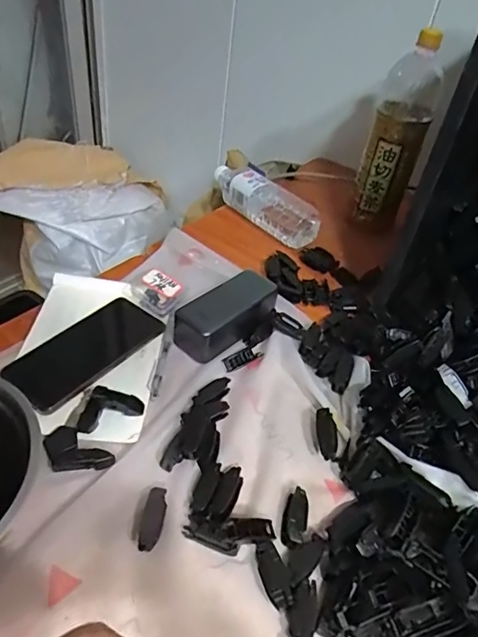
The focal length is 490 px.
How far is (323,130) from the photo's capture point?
1079 mm

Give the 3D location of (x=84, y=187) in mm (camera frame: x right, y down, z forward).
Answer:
(-357, -301, 1125)

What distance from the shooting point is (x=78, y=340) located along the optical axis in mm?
530

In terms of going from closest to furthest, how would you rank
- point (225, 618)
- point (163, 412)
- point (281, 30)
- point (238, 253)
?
1. point (225, 618)
2. point (163, 412)
3. point (238, 253)
4. point (281, 30)

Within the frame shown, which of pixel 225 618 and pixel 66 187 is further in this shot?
pixel 66 187

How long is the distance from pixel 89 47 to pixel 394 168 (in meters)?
0.805

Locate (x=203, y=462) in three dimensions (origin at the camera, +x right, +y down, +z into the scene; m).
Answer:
(-0.032, 0.130, 0.443)

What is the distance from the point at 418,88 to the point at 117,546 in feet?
2.292

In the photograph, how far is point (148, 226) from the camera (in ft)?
4.168

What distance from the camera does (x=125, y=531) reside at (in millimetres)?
400

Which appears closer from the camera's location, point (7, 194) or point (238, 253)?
point (238, 253)

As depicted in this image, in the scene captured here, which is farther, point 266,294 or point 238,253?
point 238,253

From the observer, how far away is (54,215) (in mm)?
1107

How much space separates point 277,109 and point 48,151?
21.80 inches

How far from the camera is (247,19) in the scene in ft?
3.204

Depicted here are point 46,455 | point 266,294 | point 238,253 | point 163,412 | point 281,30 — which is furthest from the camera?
point 281,30

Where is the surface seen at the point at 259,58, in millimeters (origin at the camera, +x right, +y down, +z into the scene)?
(44, -571, 1071)

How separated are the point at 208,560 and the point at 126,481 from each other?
98 millimetres

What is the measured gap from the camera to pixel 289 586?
376mm

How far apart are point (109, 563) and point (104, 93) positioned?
123.1cm

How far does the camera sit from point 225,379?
0.521 m

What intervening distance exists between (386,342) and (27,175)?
2.893ft

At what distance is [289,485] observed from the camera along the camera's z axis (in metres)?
0.452
